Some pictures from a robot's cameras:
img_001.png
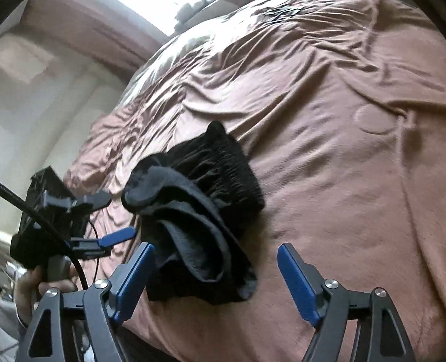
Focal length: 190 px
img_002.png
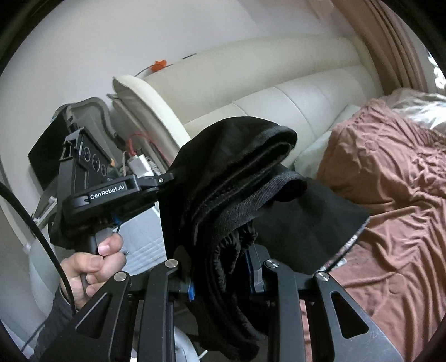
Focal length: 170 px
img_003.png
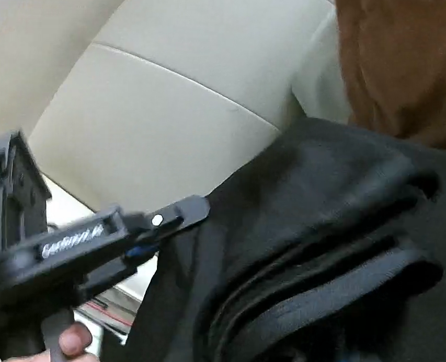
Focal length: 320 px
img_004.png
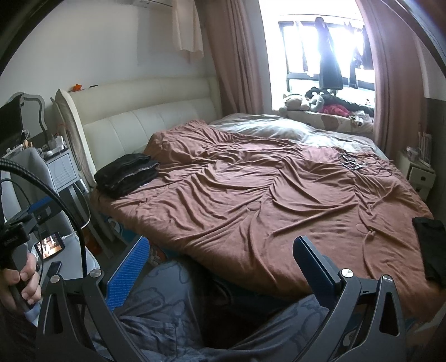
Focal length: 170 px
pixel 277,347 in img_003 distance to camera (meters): 0.080
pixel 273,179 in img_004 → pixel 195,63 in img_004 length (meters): 1.588
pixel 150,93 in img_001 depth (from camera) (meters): 0.846
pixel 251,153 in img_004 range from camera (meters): 0.814
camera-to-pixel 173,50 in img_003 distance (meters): 0.385
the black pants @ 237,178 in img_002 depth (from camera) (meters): 0.087
